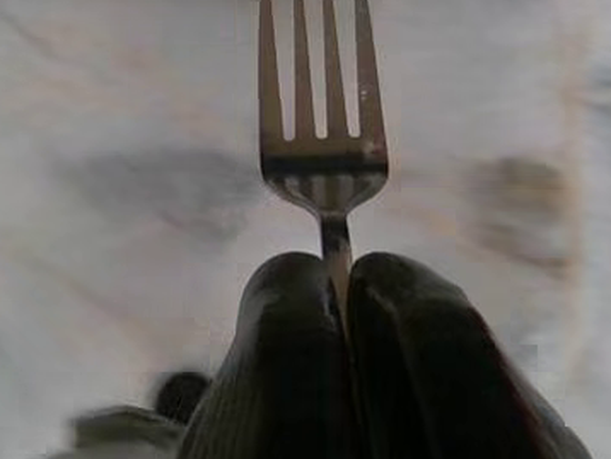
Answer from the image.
<question>Would the fork at pixel <325, 157> be more than 8cm from the camera in this shot?</question>
<answer>yes</answer>
<question>From this vantage point, how far off is the spot at pixel <422, 133>? Tell me briefly.</question>
<answer>68.1cm from the camera.</answer>
<question>From the fork at pixel <325, 157>, how far is the spot at pixel <524, 289>? Tell me briefly.</question>
<answer>Straight line: 59.0cm.</answer>
<question>Let me check the distance from the spot at pixel <441, 316> to the spot at pixel <236, 342>. Tell me briefly.</question>
<answer>Around 2.2cm, point to point.</answer>
<question>How far away from the viewer does the spot at pixel <318, 285> sit? Tell me briefly.</question>
<answer>Maybe 8.1cm.</answer>
<question>Tell me the distance from the viewpoint to the spot at pixel <441, 316>. Tell me briefly.</question>
<answer>It's roughly 7.1cm from the lens.</answer>
<question>Can you tell how far the spot at pixel <236, 342> is from the camera? Tell me briefly.</question>
<answer>Depth: 7.4cm.</answer>
